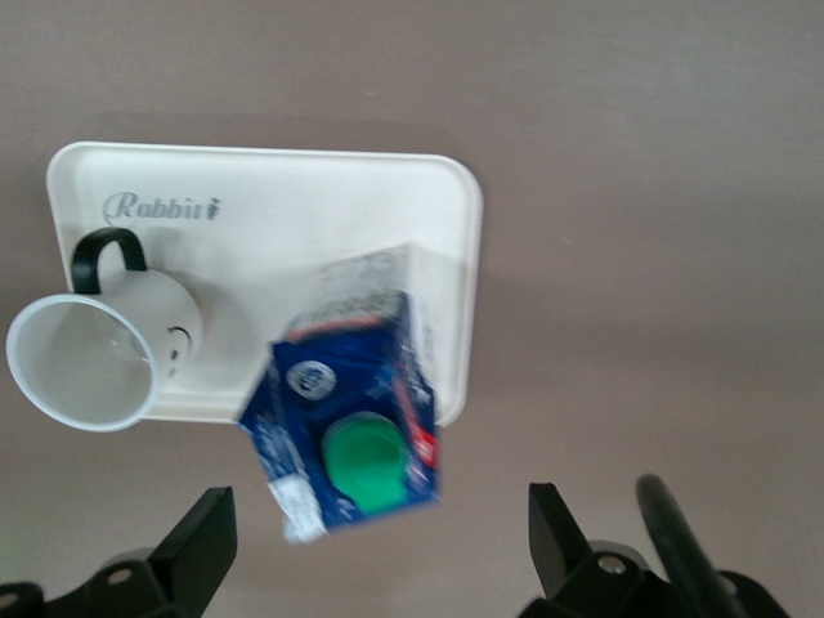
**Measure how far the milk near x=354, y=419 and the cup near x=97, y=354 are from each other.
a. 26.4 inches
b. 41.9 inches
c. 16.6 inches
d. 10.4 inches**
d

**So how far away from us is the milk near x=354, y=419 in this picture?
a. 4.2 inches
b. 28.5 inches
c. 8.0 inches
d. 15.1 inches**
c

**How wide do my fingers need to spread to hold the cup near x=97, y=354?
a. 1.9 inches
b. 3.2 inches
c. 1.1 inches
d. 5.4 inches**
b

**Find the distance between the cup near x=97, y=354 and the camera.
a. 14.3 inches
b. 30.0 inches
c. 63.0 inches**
a

